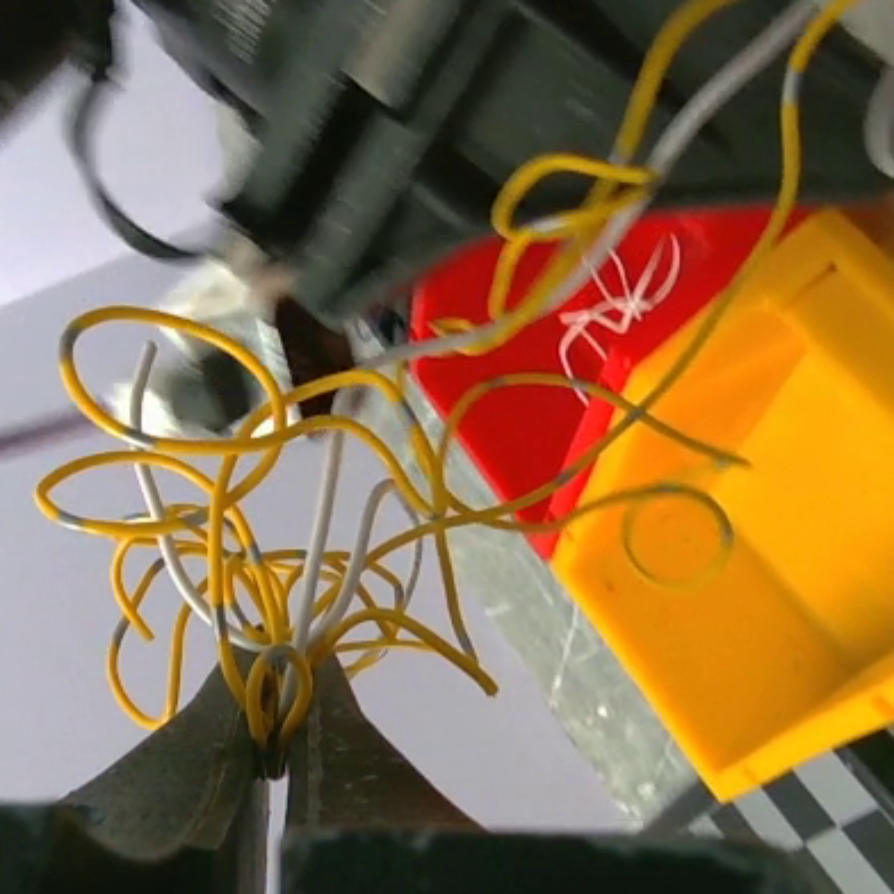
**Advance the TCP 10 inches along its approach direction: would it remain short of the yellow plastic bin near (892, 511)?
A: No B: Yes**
A

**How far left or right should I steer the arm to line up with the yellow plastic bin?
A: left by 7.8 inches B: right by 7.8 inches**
B

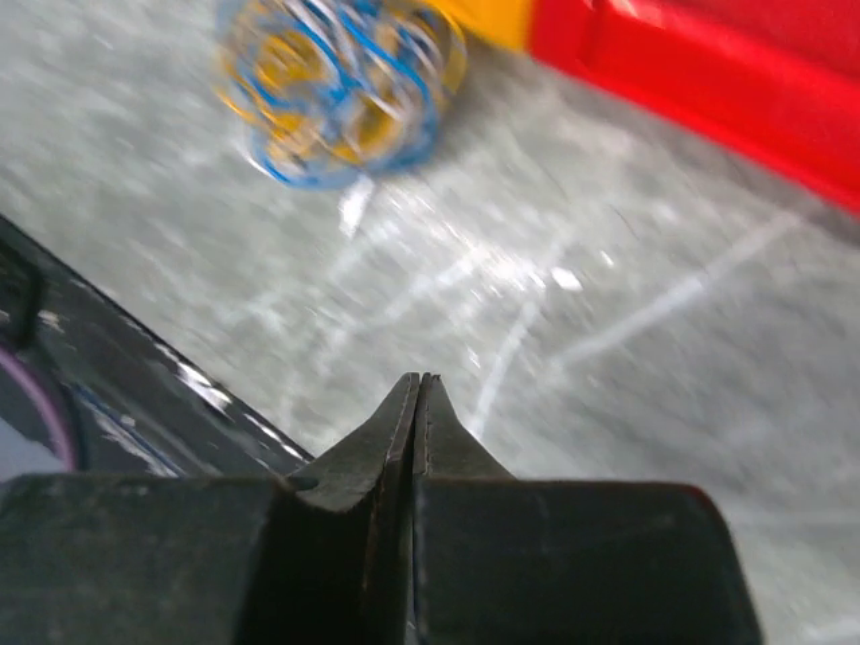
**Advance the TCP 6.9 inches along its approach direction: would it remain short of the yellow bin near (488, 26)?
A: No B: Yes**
A

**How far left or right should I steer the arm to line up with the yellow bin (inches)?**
right by 0.7 inches

